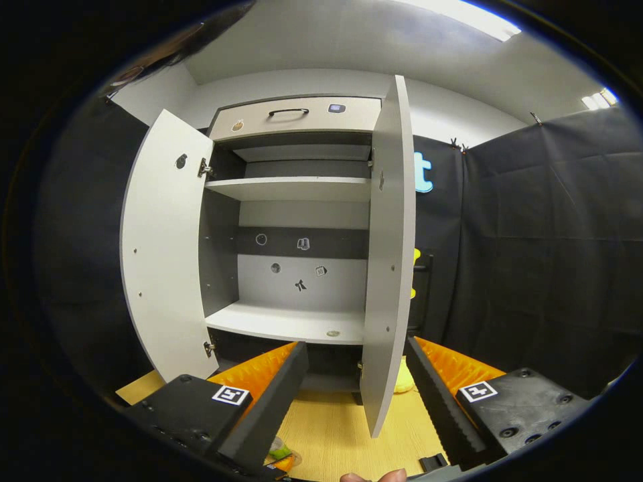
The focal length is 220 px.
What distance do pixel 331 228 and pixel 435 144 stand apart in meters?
1.021

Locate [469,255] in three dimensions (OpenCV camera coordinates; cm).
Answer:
(82.1, 8.9, 99.5)

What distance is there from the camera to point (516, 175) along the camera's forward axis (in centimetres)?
67.6

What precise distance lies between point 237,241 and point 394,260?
0.693 metres

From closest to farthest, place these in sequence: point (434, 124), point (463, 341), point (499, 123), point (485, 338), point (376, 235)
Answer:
point (376, 235)
point (485, 338)
point (463, 341)
point (434, 124)
point (499, 123)

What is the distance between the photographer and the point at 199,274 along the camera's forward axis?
0.542 metres

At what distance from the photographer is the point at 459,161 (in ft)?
3.650

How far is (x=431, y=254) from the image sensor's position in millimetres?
1095

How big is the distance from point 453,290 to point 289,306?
958 millimetres

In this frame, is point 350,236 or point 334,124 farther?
point 350,236

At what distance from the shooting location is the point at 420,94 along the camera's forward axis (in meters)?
1.580

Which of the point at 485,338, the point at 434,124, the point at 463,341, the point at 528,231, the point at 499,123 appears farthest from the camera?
the point at 499,123

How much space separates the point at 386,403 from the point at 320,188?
60.9 cm

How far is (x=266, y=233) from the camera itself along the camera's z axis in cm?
82.5

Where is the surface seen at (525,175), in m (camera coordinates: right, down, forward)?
(0.931, -0.367, 0.616)

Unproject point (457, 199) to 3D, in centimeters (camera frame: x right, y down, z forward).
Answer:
(81.2, -29.4, 109.4)

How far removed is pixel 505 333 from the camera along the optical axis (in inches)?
25.15

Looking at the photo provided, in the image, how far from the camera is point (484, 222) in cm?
90.1

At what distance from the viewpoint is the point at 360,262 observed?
32.00 inches

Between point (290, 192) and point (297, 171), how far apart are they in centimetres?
20.3

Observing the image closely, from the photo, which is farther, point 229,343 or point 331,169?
point 331,169

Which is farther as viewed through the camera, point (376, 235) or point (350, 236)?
point (350, 236)

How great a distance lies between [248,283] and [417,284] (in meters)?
0.885
